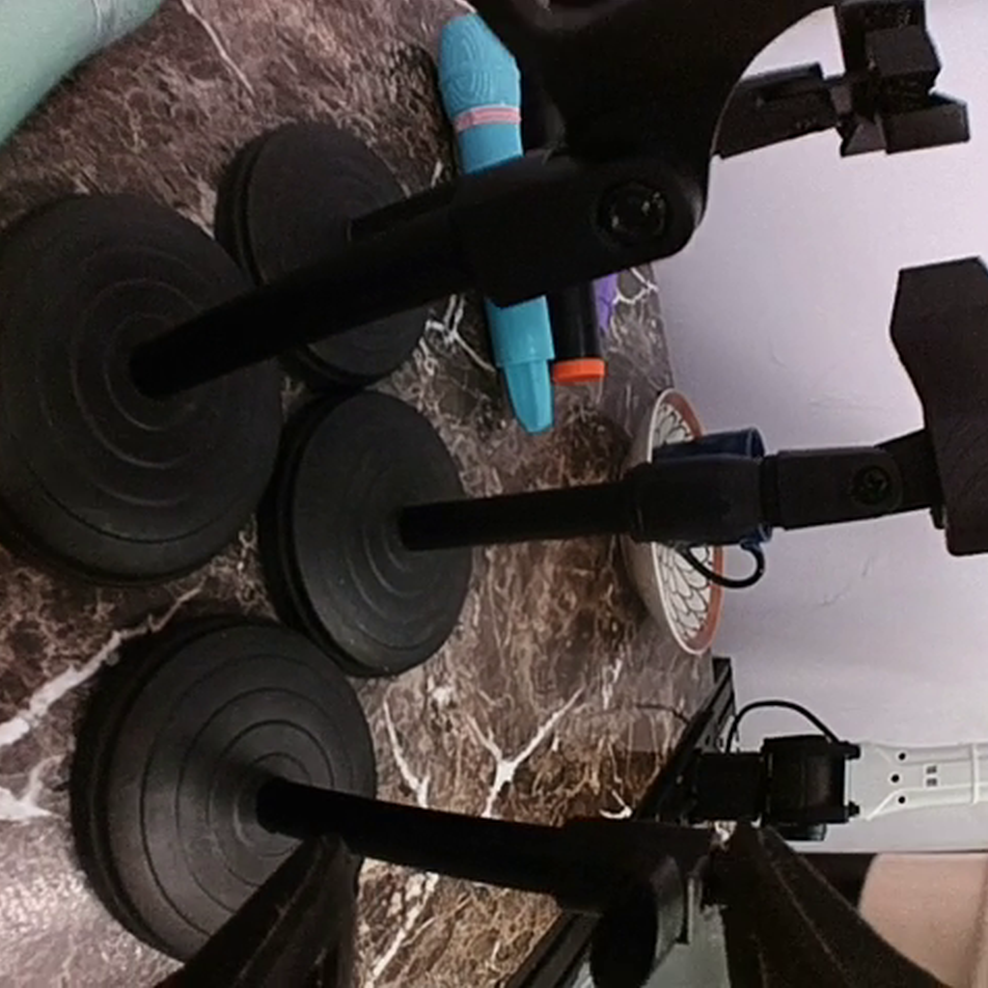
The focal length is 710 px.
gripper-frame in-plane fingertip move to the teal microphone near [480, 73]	2.7 centimetres left, then 15.5 centimetres up.
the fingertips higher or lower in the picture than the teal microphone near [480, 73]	Lower.
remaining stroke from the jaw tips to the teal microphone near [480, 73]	32.9 centimetres.
